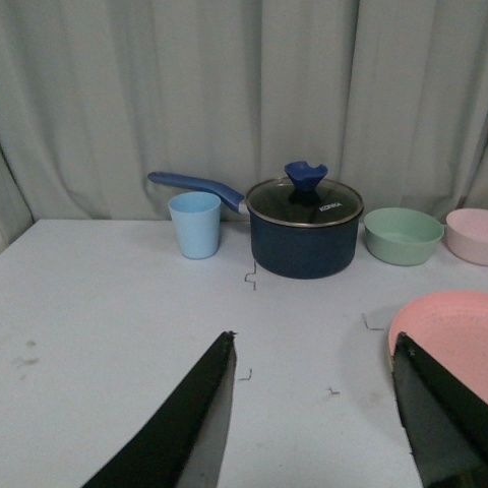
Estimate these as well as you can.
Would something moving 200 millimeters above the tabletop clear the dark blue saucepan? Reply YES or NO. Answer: YES
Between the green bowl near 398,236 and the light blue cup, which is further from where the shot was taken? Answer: The green bowl is the farther one.
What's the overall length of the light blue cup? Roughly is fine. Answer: 103 millimeters.
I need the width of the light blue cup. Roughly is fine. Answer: That'd be about 63 millimeters.
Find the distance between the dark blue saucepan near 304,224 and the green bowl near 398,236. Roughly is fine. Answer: I get 219 millimeters.
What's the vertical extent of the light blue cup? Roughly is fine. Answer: I'd say 84 millimeters.
